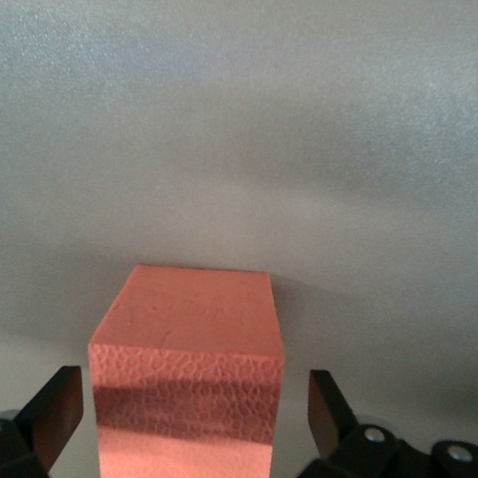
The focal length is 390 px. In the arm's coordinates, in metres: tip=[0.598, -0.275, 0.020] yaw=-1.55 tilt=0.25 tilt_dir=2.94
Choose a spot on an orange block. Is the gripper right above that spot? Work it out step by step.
Orange block: at (187, 351)
Going straight down, the gripper lands at: (196, 389)
Error right in the image ≈ 0.004 m
Error up in the image ≈ 0.044 m
Image right, in the arm's axes = (cos(yaw), sin(yaw)) = (cos(-1.55), sin(-1.55)) = (0.021, -1.000)
Image up, in the arm's axes = (-sin(yaw), cos(yaw)) = (1.000, 0.021)
Move = error right · image right + error up · image up = 0.004 · (0.021, -1.000) + 0.044 · (1.000, 0.021) = (0.044, -0.003) m
New position = tip + move = (0.598, -0.275) + (0.044, -0.003) = (0.642, -0.278) m
Distance to move = √(0.044² + (-0.003)²) = 0.044 m
Lined up (within 0.02 m)? 0.044 ≥ 0.02, so no
